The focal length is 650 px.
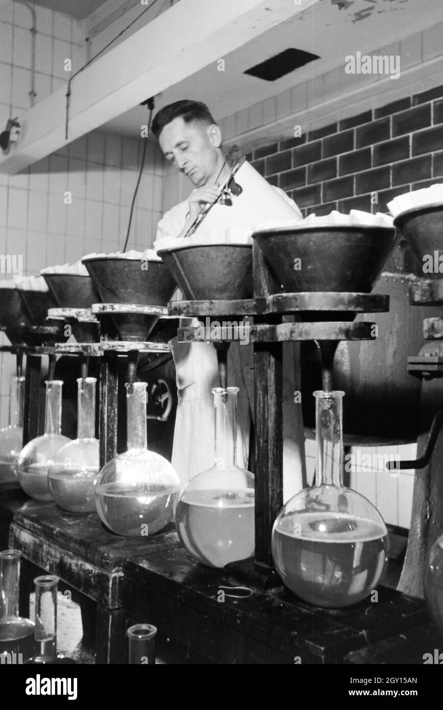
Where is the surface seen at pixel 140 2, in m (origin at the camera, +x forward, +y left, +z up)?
(3.46, 0.43, 1.87)

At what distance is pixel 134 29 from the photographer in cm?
353

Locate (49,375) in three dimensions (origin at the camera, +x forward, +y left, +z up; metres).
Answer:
(1.74, 0.46, -0.06)

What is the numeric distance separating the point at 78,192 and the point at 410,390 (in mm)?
3391

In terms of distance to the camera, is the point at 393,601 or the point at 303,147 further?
the point at 303,147

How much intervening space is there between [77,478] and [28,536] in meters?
0.16

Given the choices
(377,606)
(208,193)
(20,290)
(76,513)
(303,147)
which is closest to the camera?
(377,606)

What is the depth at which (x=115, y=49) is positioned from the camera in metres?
2.70

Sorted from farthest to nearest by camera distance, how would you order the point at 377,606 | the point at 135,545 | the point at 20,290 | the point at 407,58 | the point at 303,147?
the point at 303,147
the point at 407,58
the point at 20,290
the point at 135,545
the point at 377,606

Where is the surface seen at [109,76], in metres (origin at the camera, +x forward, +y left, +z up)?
(2.78, 0.48, 1.18)

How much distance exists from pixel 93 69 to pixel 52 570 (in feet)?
7.61

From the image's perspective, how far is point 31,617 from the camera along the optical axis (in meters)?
1.39

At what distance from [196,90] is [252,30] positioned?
1.99 meters

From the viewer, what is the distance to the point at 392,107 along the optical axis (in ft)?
11.1

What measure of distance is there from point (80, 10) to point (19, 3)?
0.36 m

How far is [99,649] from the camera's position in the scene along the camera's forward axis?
113 cm

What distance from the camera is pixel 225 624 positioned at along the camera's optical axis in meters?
0.92

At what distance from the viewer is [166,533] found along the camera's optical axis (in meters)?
1.32

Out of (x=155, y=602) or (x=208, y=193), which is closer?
(x=155, y=602)

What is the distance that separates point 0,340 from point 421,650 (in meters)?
3.72

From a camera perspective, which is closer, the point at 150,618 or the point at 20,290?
the point at 150,618

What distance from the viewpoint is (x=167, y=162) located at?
16.1ft

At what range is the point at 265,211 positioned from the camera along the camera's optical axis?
1914 mm
